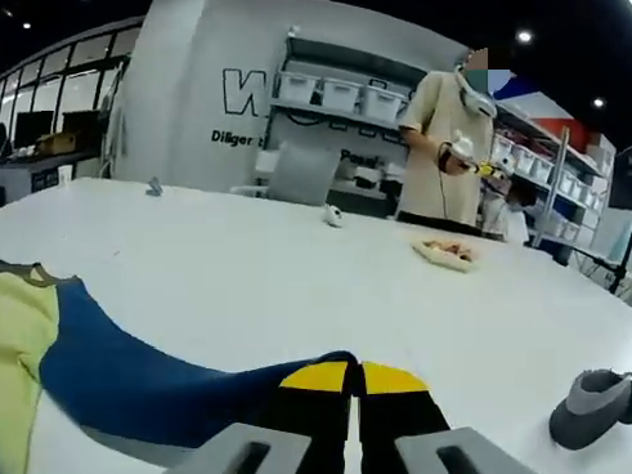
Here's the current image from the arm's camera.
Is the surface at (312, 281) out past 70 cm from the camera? no
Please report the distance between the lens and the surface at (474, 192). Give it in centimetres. 101.9
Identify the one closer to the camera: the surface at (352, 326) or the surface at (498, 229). surface at (352, 326)
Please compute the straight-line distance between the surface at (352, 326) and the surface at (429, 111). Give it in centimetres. 98.8
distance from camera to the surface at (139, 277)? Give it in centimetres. 36.5
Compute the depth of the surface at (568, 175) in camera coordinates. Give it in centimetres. 214.1
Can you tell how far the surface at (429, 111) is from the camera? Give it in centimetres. 97.8
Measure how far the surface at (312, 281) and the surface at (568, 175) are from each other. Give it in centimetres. 353.4
